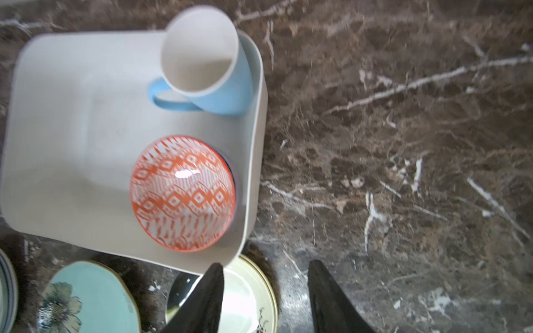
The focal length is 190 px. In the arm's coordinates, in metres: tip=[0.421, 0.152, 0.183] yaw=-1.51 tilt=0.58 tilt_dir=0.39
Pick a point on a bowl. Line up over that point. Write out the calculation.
Bowl: pixel (182, 184)
Where the gripper would land: (289, 213)
Offset right in the picture ≈ -0.136 m
Offset up in the picture ≈ 0.038 m
Picture right, in the arm's axes = (cos(yaw), sin(yaw)) = (cos(-1.51), sin(-1.51)) = (0.061, -0.998)
Picture up, in the arm's axes = (-sin(yaw), cos(yaw)) = (0.998, 0.061)
Move = offset right × picture right + offset up × picture up = -0.136 × (0.061, -0.998) + 0.038 × (0.998, 0.061) = (0.030, 0.138) m
Goal = tip + move = (0.421, 0.152) + (0.030, 0.138) = (0.451, 0.290) m
Distance to move = √(0.030² + 0.138²) = 0.141 m
Lined up to begin with (within 0.02 m)? 0.141 ≥ 0.02, so no
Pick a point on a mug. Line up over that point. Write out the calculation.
Mug: pixel (211, 42)
Where the gripper would land: (289, 213)
Offset right in the picture ≈ -0.082 m
Offset up in the picture ≈ 0.193 m
Picture right, in the arm's axes = (cos(yaw), sin(yaw)) = (cos(-1.51), sin(-1.51)) = (0.061, -0.998)
Picture up, in the arm's axes = (-sin(yaw), cos(yaw)) = (0.998, 0.061)
Move = offset right × picture right + offset up × picture up = -0.082 × (0.061, -0.998) + 0.193 × (0.998, 0.061) = (0.188, 0.094) m
Goal = tip + move = (0.421, 0.152) + (0.188, 0.094) = (0.609, 0.246) m
Distance to move = √(0.188² + 0.094²) = 0.210 m
Lined up to begin with (within 0.02 m)? 0.210 ≥ 0.02, so no
